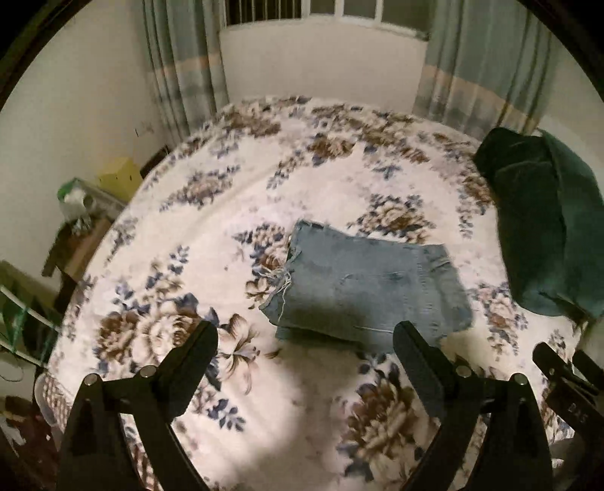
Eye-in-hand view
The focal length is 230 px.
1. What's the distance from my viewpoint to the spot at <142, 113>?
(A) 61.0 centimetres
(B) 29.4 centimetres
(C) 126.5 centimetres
(C) 126.5 centimetres
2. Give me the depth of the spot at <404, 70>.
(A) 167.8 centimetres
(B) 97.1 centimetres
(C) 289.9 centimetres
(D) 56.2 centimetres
(B) 97.1 centimetres
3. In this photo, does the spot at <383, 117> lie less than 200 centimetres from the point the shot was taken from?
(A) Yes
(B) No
(A) Yes
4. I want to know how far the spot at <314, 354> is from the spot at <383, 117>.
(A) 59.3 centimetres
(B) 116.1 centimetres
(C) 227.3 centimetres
(B) 116.1 centimetres
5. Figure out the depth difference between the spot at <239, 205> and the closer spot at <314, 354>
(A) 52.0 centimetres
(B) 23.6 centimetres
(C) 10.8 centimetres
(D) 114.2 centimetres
(B) 23.6 centimetres
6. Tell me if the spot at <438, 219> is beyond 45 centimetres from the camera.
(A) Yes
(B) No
(A) Yes
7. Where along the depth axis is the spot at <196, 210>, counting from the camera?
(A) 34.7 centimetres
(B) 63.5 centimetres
(B) 63.5 centimetres
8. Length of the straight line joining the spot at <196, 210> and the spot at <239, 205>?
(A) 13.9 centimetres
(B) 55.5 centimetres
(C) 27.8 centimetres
(A) 13.9 centimetres
